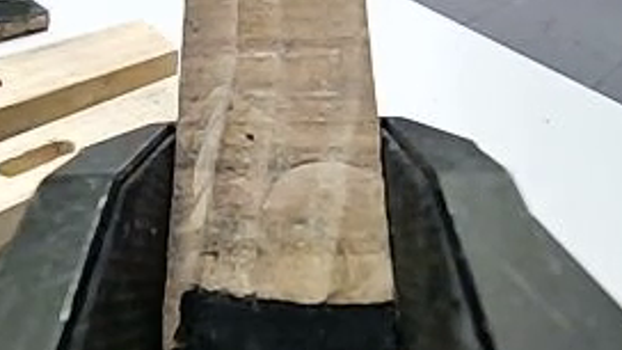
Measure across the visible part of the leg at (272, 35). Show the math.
Physical span ≈ 2.9 cm
Opposite edges: (184, 35), (369, 35)
Apparent span = 369 − 184 = 185 px
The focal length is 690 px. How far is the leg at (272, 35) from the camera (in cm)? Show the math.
Distance from the camera = focal length × physical span / apparent span = 690 × 2.9 / 185 = 10.8 cm
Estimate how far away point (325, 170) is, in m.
0.096
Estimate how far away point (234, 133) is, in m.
0.099
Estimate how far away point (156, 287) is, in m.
0.084
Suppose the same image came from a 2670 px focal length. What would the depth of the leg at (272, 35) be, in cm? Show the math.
Distance from the camera = focal length × physical span / apparent span = 2670 × 2.9 / 185 = 41.9 cm
